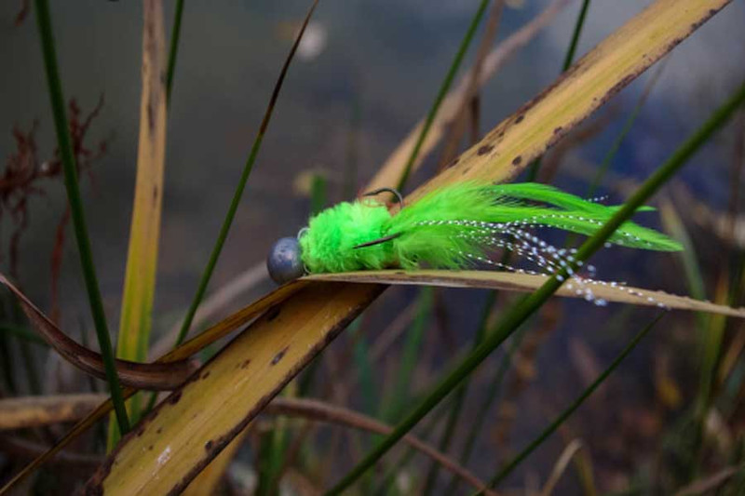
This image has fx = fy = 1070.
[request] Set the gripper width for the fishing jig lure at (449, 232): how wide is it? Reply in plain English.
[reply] I'd put it at 14mm.
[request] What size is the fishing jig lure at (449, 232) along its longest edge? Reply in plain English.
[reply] Around 69mm, longest side.
